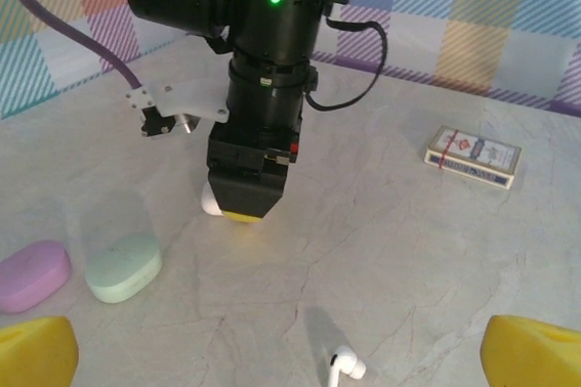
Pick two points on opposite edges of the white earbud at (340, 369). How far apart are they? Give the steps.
Actual size ~ 2.4 cm
Edges: (328, 381), (356, 356)
Size in pixels = sqrt((356 - 328)**2 + (381 - 356)**2) = 38 px
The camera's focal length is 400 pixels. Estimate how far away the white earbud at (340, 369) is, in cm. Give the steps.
Depth = focal length * actual size / size in pixels = 400 * 2.4 / 38 = 25.3 cm
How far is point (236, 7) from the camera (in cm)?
26.3
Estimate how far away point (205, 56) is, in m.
0.696
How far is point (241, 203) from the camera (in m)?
0.326
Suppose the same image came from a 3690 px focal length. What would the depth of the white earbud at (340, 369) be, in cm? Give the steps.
Depth = focal length * actual size / size in pixels = 3690 * 2.4 / 38 = 233.1 cm
